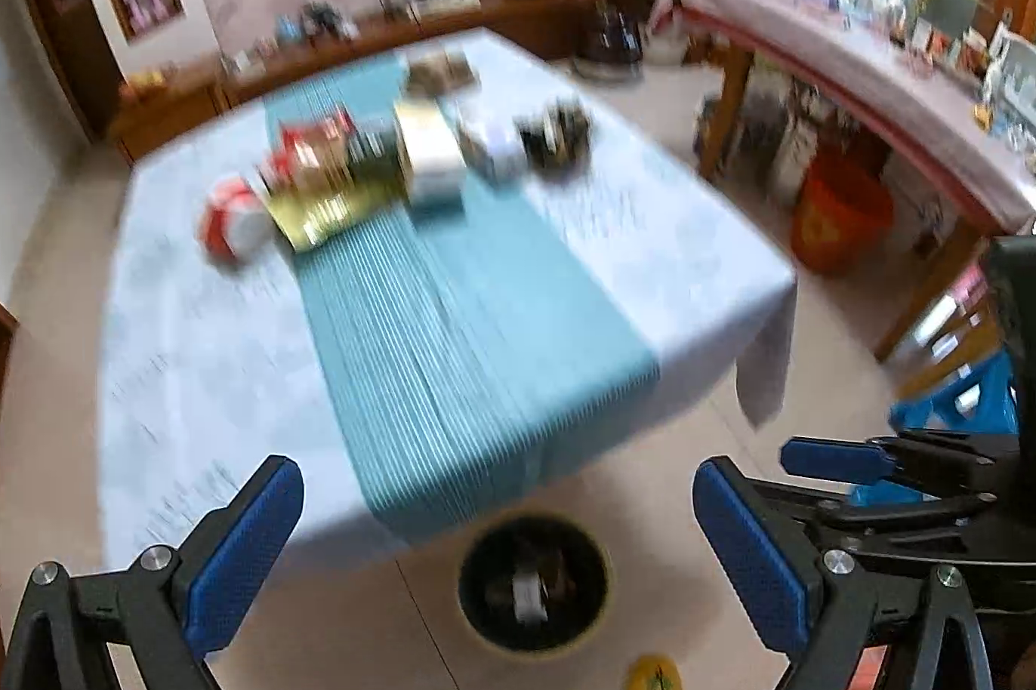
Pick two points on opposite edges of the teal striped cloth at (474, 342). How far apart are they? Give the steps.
Physical size ~ 21.9 cm
Endpoints: (335, 411), (596, 283)
Size in pixels = sqrt((596 - 335)**2 + (411 - 283)**2) = 291 px
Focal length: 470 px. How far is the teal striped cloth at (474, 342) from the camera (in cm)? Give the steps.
Depth = focal length * physical size / size in pixels = 470 * 21.9 / 291 = 35.4 cm
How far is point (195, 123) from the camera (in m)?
1.325
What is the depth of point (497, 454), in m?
0.292
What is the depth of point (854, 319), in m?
1.076
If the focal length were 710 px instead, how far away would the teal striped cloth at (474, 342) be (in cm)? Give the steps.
Depth = focal length * physical size / size in pixels = 710 * 21.9 / 291 = 53.4 cm
